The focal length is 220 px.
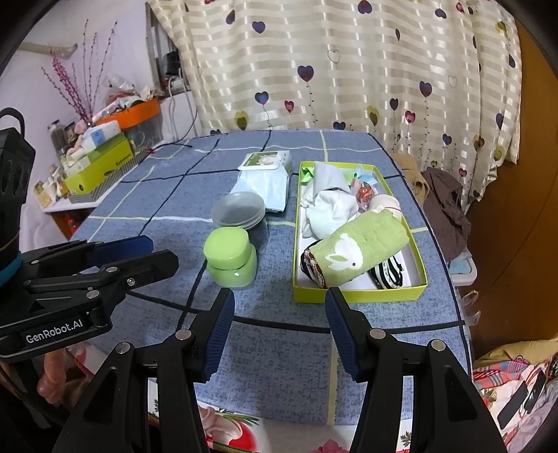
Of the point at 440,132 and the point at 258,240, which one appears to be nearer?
the point at 258,240

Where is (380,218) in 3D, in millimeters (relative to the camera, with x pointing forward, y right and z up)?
(213, 110, 20)

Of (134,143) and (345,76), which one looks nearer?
(345,76)

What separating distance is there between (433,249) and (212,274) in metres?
0.300

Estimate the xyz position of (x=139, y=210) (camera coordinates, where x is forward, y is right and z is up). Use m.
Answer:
(0.392, -0.299, 0.057)

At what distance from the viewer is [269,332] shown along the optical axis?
0.674 ft

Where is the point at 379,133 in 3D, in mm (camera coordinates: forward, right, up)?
(662, 374, 379)

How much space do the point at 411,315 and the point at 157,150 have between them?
890mm

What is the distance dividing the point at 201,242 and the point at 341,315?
0.258 m

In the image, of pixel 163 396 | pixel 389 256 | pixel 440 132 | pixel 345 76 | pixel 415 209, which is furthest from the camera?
pixel 440 132

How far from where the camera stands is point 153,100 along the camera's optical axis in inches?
25.66

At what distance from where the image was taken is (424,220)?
0.958 ft

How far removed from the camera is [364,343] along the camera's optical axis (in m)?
0.072

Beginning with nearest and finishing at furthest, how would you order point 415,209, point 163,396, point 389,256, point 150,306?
point 163,396 → point 389,256 → point 150,306 → point 415,209

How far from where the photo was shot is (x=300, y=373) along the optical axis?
172mm

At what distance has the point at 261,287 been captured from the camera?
0.247m

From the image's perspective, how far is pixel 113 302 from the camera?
0.257 feet

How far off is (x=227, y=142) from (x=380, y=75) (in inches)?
22.17

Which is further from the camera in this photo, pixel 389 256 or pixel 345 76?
pixel 345 76

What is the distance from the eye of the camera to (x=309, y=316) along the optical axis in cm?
21.5

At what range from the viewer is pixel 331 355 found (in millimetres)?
181

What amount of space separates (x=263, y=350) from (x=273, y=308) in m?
0.048

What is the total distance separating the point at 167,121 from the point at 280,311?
0.956 m
